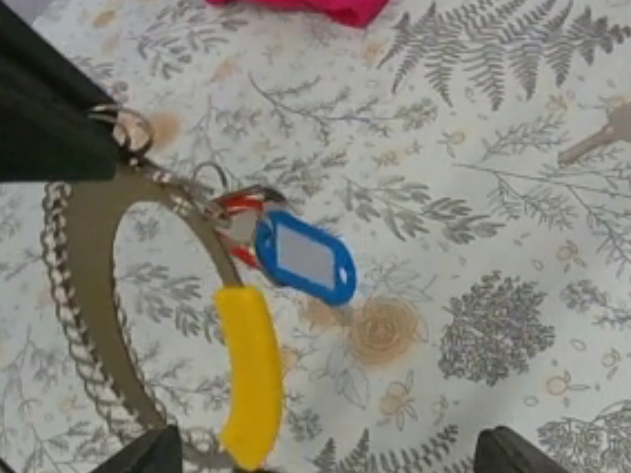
Q: The surface at <429, 380> is how far from the surface at <556, 411> in cm?
A: 6.5
Q: What depth would a depth sensor at the camera report for the surface at <616, 398> in cm?
A: 37.7
Q: Guess how far the surface at <16, 407> is from the lens. In cm, please.
A: 53.5
Q: Report the depth value at the surface at <221, 1>. In cm, please.
A: 67.9
Q: The surface at <541, 41> — depth in cm?
A: 52.2
Q: Is the surface at <274, 176> less than 80 centimeters away from where the picture was taken?
A: Yes
Q: Compute the depth of the surface at <429, 380> in camera coordinates. In cm, please.
A: 42.2
Q: Does the surface at <556, 411> sit beyond the 68 centimeters mark from the camera?
A: No
